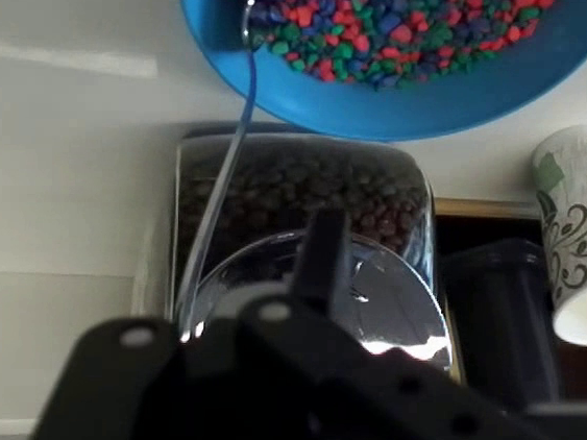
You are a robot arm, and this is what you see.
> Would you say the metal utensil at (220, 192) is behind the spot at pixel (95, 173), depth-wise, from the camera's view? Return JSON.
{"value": false}
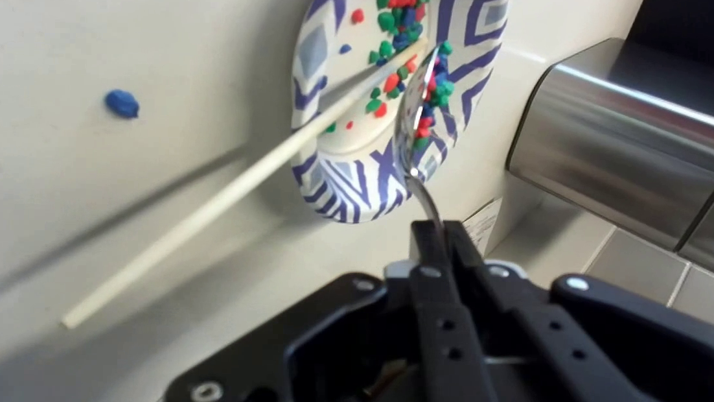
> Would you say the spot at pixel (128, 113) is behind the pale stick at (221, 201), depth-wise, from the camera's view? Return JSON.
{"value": true}
